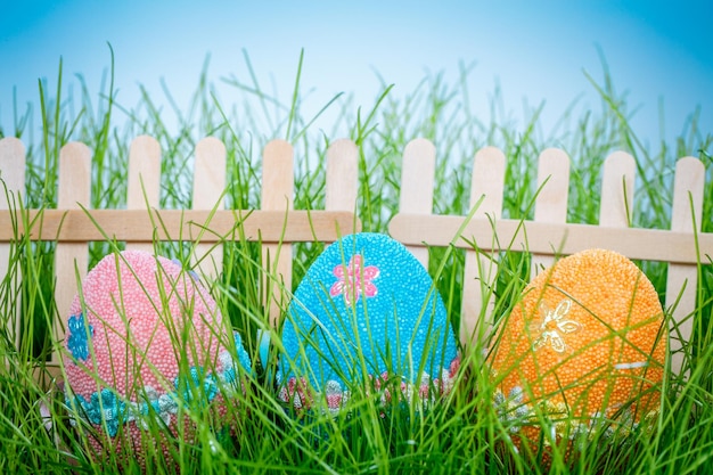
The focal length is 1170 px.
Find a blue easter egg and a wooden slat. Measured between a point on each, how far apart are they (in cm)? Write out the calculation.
Blue easter egg: pixel (366, 326), depth ~ 31.7 cm
Wooden slat: pixel (71, 250), depth ~ 41.3 cm
Gap across the image ~ 10.5 cm
Depth gap = 41.3 - 31.7 = 9.6 cm
Total distance = sqrt(gap across the image**2 + depth gap**2) = sqrt(10.5**2 + 9.6**2) = 14.2 cm
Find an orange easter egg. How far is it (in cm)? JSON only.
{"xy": [580, 352], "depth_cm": 27.9}
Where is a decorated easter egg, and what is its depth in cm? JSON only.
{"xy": [146, 353], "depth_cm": 30.7}
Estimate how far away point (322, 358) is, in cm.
31.1
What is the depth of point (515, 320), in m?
0.313
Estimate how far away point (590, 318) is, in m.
0.304
